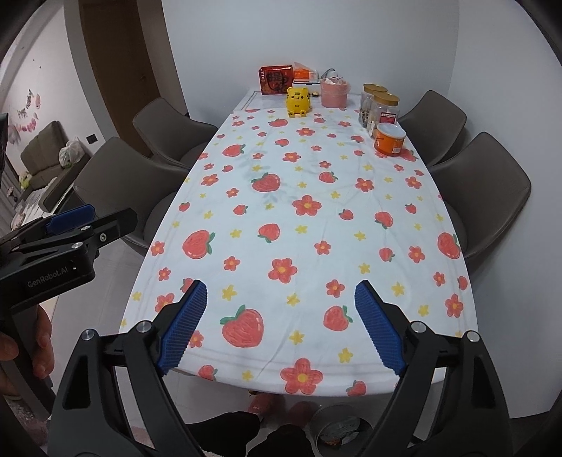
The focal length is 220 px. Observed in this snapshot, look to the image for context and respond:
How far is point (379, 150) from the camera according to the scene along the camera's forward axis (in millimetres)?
641

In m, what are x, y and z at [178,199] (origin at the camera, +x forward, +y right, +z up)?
(0.571, -0.294, 0.076)

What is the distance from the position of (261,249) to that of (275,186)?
0.20 meters

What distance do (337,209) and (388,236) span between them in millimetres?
137

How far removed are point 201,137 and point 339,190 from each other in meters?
1.13

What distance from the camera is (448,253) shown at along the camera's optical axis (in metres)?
0.40

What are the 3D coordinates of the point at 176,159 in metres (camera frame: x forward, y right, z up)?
(1.193, -0.652, 0.418)

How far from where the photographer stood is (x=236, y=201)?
1.785 ft

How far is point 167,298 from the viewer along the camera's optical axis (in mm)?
392

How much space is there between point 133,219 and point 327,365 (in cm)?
34.7

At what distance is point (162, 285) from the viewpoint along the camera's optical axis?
0.41 m

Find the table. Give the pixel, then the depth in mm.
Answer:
(315,211), 507 mm

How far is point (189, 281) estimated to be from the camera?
16.36 inches

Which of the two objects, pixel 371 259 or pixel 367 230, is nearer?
pixel 371 259

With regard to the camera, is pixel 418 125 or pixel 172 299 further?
pixel 418 125

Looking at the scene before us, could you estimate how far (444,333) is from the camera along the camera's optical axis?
11.59 inches

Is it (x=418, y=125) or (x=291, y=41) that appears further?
(x=418, y=125)

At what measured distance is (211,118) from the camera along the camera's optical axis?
1.31 meters
